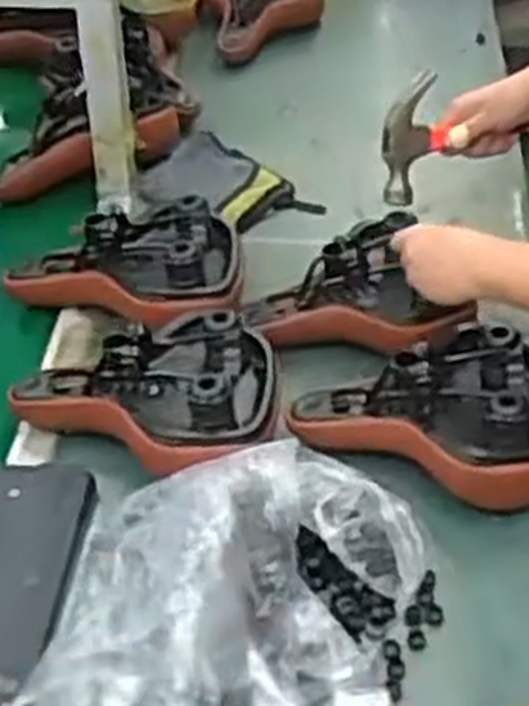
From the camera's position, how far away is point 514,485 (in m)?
1.011

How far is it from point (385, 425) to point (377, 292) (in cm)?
18.9

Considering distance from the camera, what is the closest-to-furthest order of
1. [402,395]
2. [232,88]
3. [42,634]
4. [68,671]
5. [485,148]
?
1. [68,671]
2. [42,634]
3. [402,395]
4. [485,148]
5. [232,88]

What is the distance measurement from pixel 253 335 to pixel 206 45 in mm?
702

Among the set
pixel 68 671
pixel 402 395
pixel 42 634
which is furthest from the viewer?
pixel 402 395

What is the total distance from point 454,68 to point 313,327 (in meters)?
0.720

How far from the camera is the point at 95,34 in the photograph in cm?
126.4

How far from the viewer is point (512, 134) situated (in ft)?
3.947

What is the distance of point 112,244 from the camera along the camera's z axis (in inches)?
48.23

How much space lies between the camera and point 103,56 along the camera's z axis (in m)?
1.290

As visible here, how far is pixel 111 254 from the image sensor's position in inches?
48.45

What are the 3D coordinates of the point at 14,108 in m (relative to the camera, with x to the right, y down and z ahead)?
(-0.394, -0.386, 1.798)

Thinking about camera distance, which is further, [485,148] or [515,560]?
[485,148]

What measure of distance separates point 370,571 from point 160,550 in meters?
0.191

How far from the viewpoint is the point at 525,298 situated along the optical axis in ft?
3.184

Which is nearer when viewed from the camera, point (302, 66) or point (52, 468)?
point (52, 468)

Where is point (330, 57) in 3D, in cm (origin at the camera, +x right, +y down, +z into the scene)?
(10.2, -45.8, 173.7)

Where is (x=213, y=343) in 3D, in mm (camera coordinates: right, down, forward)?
(-47, -10, 1085)

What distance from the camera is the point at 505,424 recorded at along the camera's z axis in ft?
3.256

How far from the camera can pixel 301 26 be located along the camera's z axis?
173.7 cm

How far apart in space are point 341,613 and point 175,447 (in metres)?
0.202

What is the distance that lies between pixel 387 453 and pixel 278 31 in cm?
88.4

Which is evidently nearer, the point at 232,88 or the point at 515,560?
the point at 515,560
